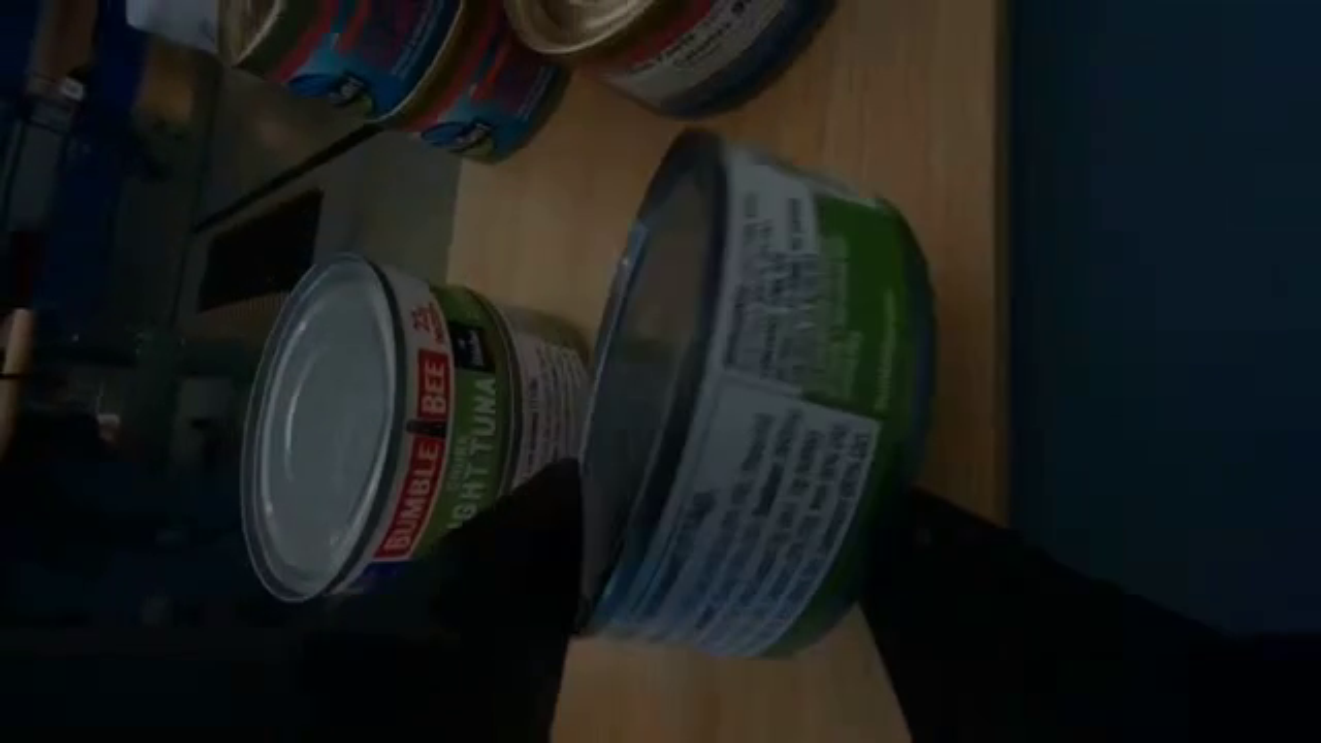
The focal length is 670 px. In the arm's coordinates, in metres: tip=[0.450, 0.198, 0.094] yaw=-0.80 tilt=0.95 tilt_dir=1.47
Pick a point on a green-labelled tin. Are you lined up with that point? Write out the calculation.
Green-labelled tin: pixel (785, 393)
Where the gripper would land if it went straight down: (727, 494)
Error right in the image ≈ 0.026 m
Error up in the image ≈ 0.007 m
Image right, in the arm's axes = (cos(yaw), sin(yaw)) = (cos(-0.80), sin(-0.80)) = (0.697, -0.717)
Image up, in the arm's axes = (-sin(yaw), cos(yaw)) = (0.717, 0.697)
Move = error right × image right + error up × image up = 0.026 × (0.697, -0.717) + 0.007 × (0.717, 0.697) = (0.023, -0.014) m
Goal = tip + move = (0.450, 0.198) + (0.023, -0.014) = (0.473, 0.184) m
Distance to move = √(0.023² + (-0.014)²) = 0.027 m
Lined up (within 0.02 m)? 0.027 ≥ 0.02, so no
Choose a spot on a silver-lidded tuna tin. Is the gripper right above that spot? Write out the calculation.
Silver-lidded tuna tin: pixel (353, 432)
Where the gripper would land if it went straight down: (727, 494)
Error right in the image ≈ -0.083 m
Error up in the image ≈ 0.019 m
Image right, in the arm's axes = (cos(yaw), sin(yaw)) = (cos(-0.80), sin(-0.80)) = (0.697, -0.717)
Image up, in the arm's axes = (-sin(yaw), cos(yaw)) = (0.717, 0.697)
Move = error right × image right + error up × image up = -0.083 × (0.697, -0.717) + 0.019 × (0.717, 0.697) = (-0.044, 0.073) m
Goal = tip + move = (0.450, 0.198) + (-0.044, 0.073) = (0.406, 0.271) m
Distance to move = √((-0.044)² + 0.073²) = 0.085 m
Lined up (within 0.02 m)? 0.085 ≥ 0.02, so no
